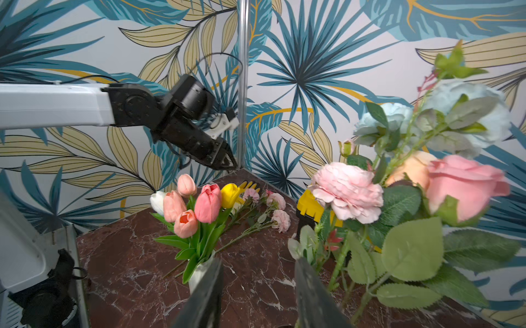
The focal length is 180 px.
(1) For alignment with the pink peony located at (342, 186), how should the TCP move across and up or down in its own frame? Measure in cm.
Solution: right: 8.7, down: 2.1
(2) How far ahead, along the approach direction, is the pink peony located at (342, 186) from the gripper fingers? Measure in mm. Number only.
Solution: 102
